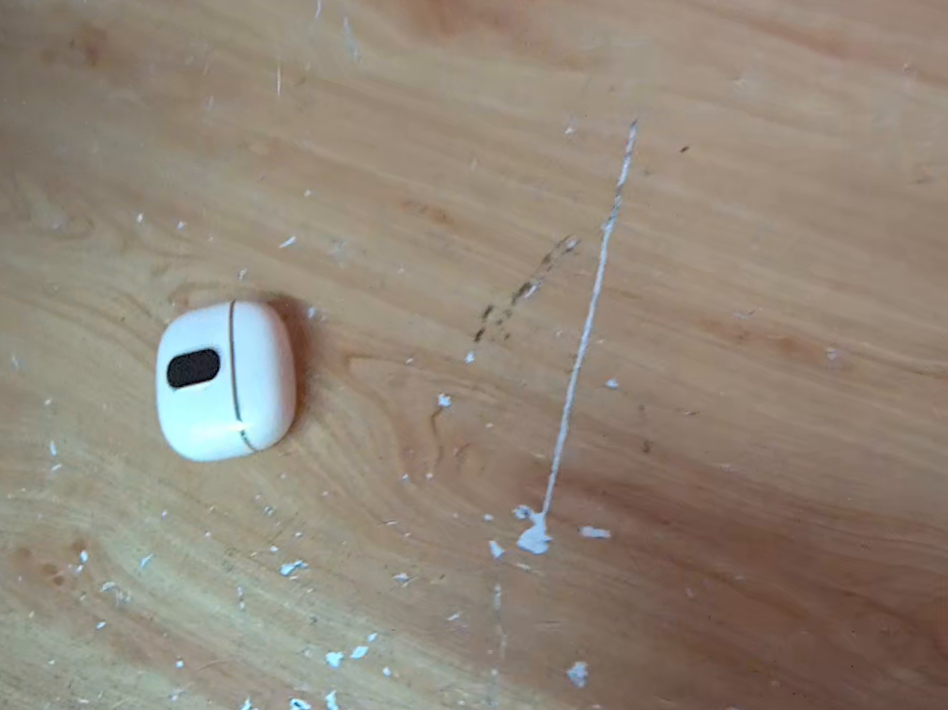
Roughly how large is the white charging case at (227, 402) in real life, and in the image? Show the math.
Real size ≈ 5.1 cm
Edge pixels: (210, 307), (238, 455)
Size in the image = √((238 - 210)² + (455 - 307)²) = 151 px
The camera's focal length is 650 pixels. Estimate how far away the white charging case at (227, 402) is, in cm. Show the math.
Distance from the camera = focal length · real size / size in the image = 650 · 5.1 / 151 = 22.0 cm
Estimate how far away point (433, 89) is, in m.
0.290
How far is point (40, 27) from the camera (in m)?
0.307
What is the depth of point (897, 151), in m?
0.275
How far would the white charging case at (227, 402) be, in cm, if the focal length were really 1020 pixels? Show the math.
Distance from the camera = focal length · real size / size in the image = 1020 · 5.1 / 151 = 34.5 cm
